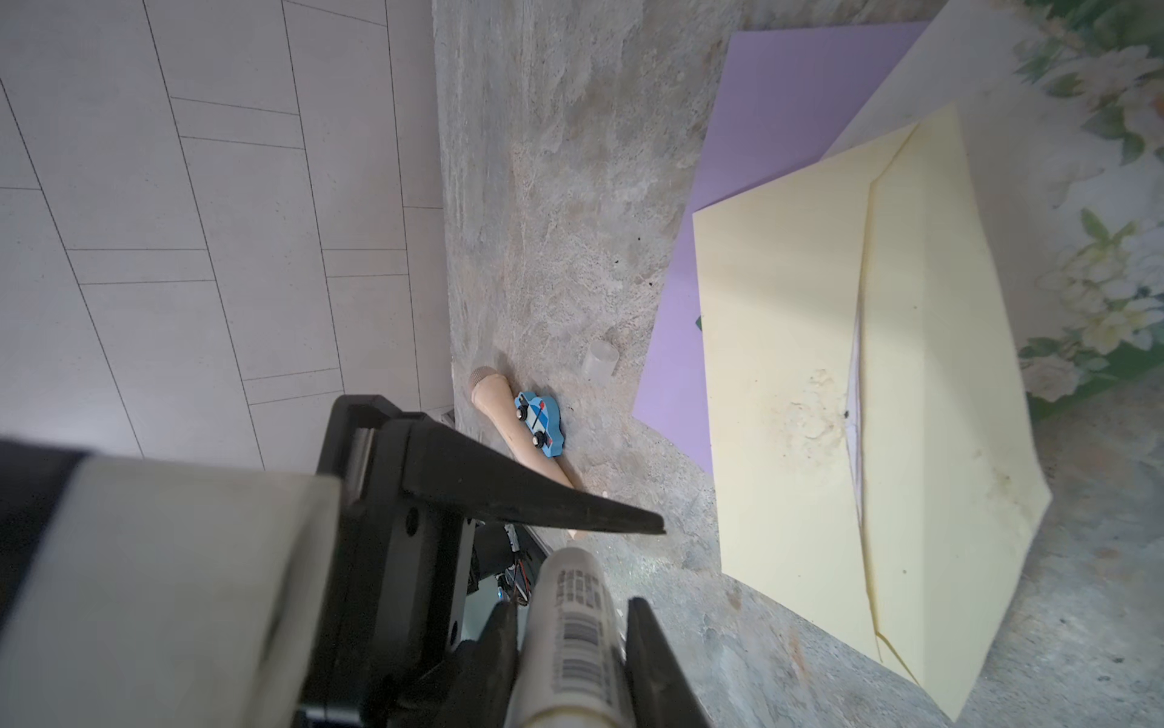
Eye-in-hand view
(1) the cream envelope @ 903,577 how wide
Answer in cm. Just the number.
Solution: 15.6
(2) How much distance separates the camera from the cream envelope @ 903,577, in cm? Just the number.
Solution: 18.0
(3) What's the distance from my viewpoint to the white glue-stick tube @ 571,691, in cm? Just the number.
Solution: 6.4
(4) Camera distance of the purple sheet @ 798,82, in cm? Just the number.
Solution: 19.0
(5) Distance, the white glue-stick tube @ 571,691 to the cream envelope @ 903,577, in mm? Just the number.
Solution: 192
